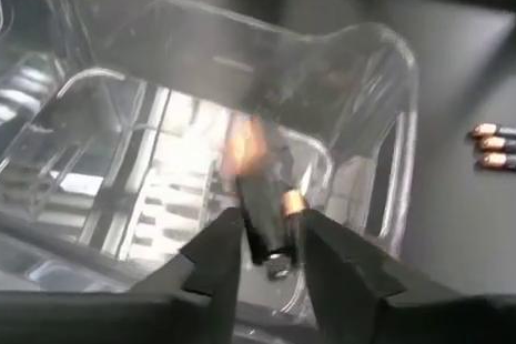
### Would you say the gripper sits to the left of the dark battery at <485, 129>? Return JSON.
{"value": true}

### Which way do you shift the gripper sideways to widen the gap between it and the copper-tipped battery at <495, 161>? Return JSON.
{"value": "left"}

